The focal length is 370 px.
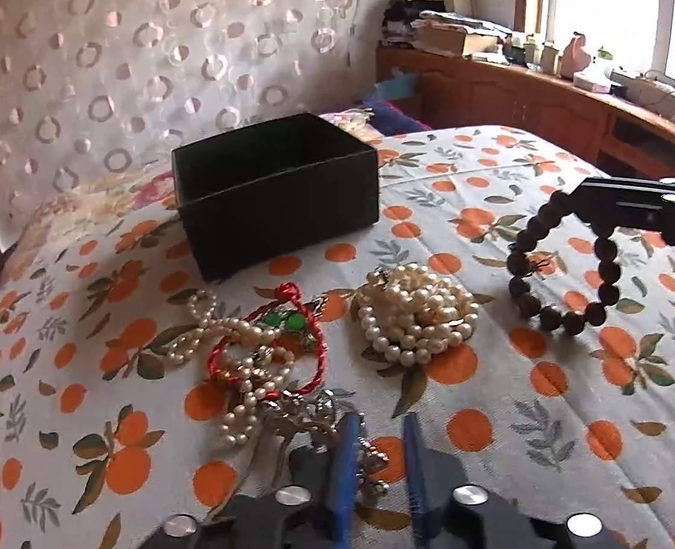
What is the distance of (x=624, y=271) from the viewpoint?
0.21 metres

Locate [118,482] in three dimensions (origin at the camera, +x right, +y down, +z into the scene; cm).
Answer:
(-10.7, 9.0, 13.2)

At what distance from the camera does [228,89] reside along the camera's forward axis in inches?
72.72

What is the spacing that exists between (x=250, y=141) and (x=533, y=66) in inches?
68.97

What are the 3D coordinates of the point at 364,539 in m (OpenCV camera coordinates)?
(0.007, 0.096, 0.111)

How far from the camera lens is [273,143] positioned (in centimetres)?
31.8

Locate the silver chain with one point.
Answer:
[367,465]

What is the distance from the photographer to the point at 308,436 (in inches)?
5.76

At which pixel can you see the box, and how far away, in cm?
(276, 189), 21.4 cm

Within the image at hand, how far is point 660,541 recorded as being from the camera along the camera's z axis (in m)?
0.08

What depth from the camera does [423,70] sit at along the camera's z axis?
1.76 meters

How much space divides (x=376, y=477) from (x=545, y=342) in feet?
0.37

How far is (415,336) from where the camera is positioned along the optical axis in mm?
178

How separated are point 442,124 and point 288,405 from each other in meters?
1.93

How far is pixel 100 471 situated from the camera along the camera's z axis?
136 mm

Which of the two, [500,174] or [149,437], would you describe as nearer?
[149,437]

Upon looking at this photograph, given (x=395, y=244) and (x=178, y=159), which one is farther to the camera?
(x=178, y=159)

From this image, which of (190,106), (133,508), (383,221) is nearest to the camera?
(133,508)

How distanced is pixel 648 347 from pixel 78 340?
0.36 metres
